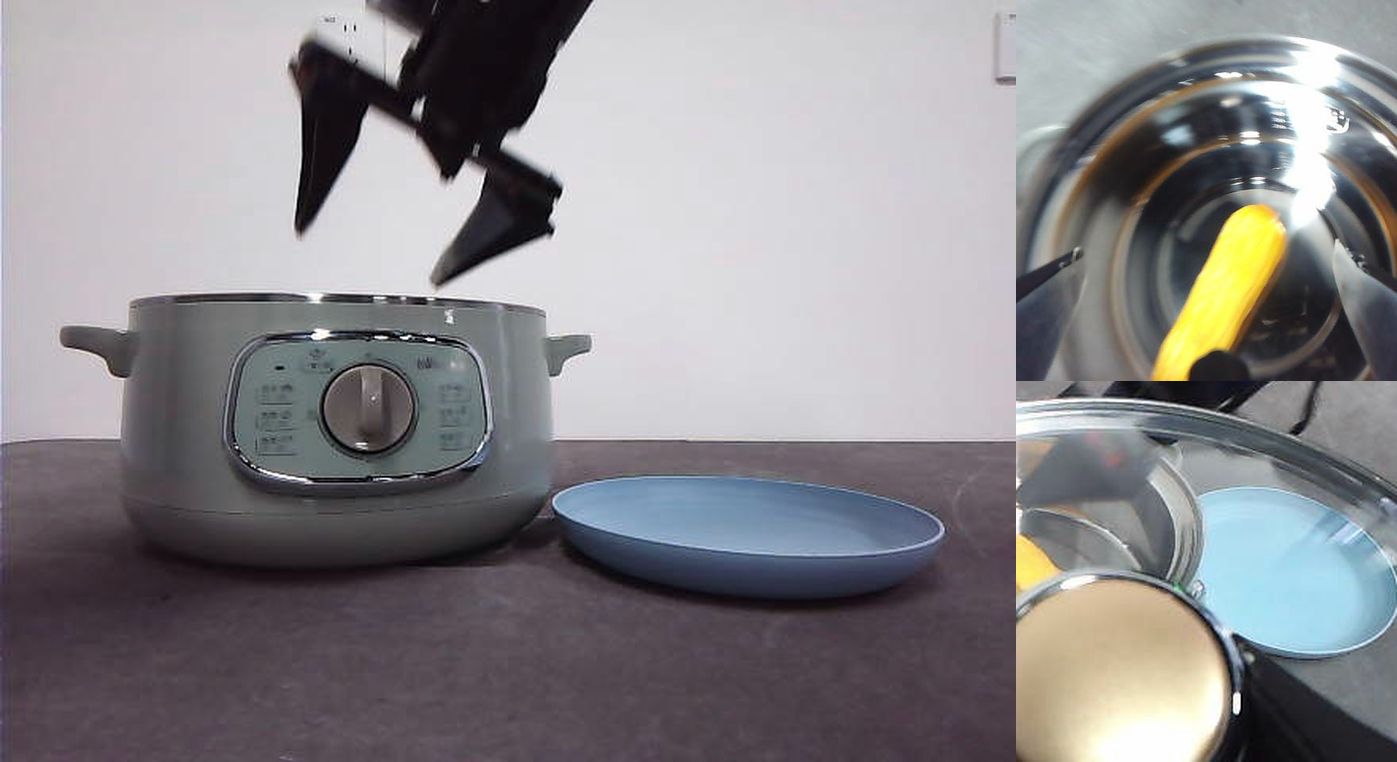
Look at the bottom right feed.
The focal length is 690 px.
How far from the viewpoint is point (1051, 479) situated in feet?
0.658

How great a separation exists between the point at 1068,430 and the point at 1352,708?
0.407 meters

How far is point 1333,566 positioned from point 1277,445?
0.432 metres

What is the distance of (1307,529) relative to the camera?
2.040 feet

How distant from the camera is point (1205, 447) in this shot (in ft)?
0.654

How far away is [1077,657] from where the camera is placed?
0.331 feet

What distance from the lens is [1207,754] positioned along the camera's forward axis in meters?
0.097

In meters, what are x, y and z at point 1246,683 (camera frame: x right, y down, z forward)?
(0.006, 0.018, 0.113)

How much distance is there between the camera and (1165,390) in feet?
1.212

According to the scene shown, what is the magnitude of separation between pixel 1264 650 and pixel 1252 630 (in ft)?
0.058

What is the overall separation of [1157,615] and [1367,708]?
0.468 metres

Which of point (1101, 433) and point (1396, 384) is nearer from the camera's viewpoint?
point (1101, 433)

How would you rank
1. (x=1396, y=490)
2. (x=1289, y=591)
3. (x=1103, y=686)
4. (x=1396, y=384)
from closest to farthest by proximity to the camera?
(x=1103, y=686), (x=1396, y=490), (x=1289, y=591), (x=1396, y=384)

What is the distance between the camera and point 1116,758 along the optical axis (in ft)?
0.308

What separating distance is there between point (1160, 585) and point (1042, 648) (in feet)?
0.072

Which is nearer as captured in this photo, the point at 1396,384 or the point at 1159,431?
the point at 1159,431

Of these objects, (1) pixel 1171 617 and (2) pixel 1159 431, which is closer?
(1) pixel 1171 617

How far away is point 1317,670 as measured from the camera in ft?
1.854

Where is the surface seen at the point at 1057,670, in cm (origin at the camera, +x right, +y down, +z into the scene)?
(-2.2, 1.4, 10.0)

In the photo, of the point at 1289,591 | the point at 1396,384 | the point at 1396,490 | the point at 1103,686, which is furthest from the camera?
the point at 1396,384

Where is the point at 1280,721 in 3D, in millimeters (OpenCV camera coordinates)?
(10, 21, 101)

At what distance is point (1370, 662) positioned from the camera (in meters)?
0.575
